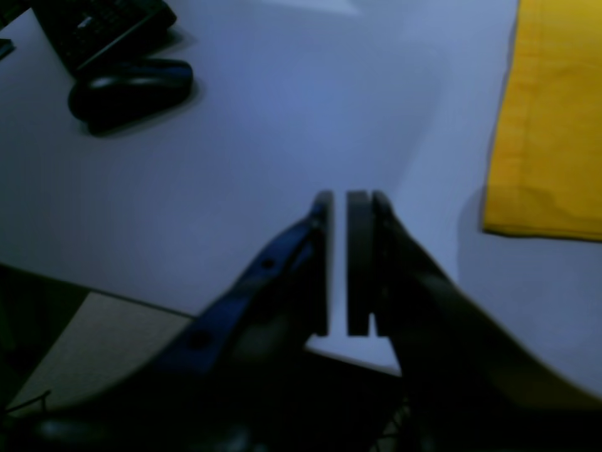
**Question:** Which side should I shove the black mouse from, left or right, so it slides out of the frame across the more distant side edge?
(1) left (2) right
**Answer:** 1

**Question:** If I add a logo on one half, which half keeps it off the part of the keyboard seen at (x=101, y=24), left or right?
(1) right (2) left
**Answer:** 1

